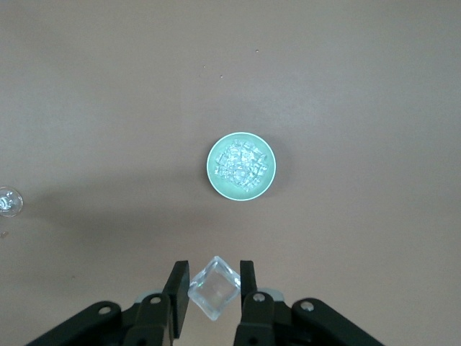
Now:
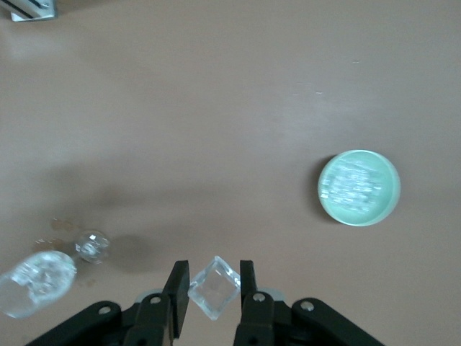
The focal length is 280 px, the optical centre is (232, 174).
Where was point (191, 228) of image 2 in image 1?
[97, 191]
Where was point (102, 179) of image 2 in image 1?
[17, 140]
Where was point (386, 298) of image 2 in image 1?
[268, 268]
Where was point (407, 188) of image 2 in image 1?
[293, 172]
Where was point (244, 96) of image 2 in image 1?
[151, 74]
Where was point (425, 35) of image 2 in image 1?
[318, 34]
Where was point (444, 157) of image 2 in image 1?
[328, 147]
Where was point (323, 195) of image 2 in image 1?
[212, 173]
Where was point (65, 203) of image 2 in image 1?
out of view
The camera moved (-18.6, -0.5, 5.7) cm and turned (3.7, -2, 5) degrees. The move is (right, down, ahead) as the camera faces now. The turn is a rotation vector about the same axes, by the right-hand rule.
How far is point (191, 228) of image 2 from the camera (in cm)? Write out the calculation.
Match in image 1: (97, 191)
Lens distortion: small
Corrected for the turn = (97, 191) rotated by (-3.7, 2, -5) degrees = (111, 220)
Shift in x = 111 - 191 = -80 px
Pixels from centre = 111 - 232 = -121 px
Depth = (focal length * move right - pixels from centre * move ahead) / shift = (280 * (-18.6) - (-121) * 5.7) / (-80) = (-5208 - (-689.7)) / (-80) = -4518.3 / (-80) = 56.5 cm
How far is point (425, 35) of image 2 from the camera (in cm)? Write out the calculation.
Match in image 1: (318, 34)
Lens distortion: small
Corrected for the turn = (318, 34) rotated by (-3.7, 2, -5) degrees = (314, 47)
Shift in x = 314 - 425 = -111 px
Pixels from centre = 314 - 232 = 82 px
Depth = (focal length * move right - pixels from centre * move ahead) / shift = (280 * (-18.6) - 82 * 5.7) / (-111) = (-5208 - 467.4) / (-111) = -5675.4 / (-111) = 51.1 cm
